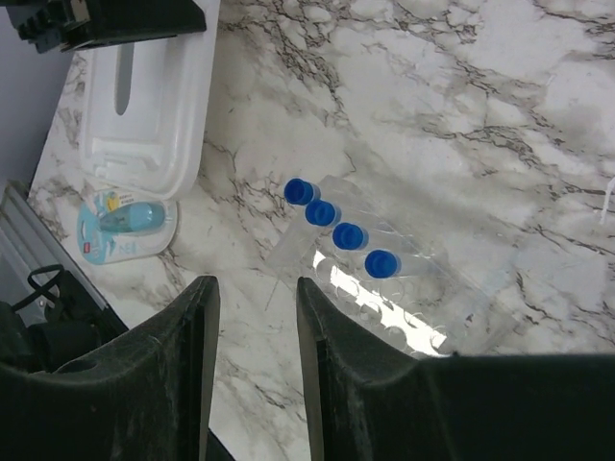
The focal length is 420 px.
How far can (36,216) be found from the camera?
0.51m

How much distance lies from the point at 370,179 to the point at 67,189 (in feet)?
1.25

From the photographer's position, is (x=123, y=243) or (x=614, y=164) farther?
(x=123, y=243)

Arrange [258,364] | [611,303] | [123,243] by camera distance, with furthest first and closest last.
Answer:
[123,243], [258,364], [611,303]

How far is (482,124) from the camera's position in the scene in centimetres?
25.2

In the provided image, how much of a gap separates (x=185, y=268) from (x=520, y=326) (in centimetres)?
26.3

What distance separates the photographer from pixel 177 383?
3.38 inches

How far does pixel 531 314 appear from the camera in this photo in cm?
23.6

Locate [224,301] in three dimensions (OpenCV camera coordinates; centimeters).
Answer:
(-7.0, 5.9, 34.6)

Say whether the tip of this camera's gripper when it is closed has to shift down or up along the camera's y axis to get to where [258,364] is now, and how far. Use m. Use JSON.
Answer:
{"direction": "down", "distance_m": 0.086}

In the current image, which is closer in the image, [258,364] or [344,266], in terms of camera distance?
[344,266]

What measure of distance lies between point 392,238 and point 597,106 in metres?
0.13

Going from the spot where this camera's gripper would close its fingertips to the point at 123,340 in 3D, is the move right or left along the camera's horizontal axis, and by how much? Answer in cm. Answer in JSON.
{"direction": "left", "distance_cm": 2.2}

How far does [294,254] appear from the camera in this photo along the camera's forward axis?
31.3 centimetres

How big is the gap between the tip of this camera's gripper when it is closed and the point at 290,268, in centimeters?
16.6

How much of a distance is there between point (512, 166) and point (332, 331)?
194mm

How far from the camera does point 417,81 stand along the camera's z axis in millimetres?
271

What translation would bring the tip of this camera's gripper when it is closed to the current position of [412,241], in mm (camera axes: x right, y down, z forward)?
(84, -13, 122)

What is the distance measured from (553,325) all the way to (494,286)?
0.110 ft

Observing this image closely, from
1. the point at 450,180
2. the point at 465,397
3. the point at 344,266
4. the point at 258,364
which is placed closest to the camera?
the point at 465,397

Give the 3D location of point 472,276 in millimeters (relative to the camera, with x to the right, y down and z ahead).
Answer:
(95, 27, 251)

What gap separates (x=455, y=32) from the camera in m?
0.26

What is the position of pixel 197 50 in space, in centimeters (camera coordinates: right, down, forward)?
(-7.5, -12.2, 27.7)

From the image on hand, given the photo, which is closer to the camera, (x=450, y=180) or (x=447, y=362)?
(x=447, y=362)

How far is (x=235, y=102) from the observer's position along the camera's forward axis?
346 mm

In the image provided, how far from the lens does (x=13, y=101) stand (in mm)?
500

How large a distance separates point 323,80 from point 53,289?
391 millimetres
